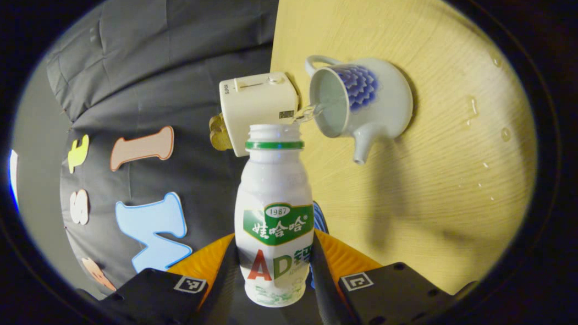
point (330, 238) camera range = 125mm.
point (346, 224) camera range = 334mm.
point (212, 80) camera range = 551mm.
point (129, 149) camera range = 507mm.
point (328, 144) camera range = 335mm.
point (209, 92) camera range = 602mm.
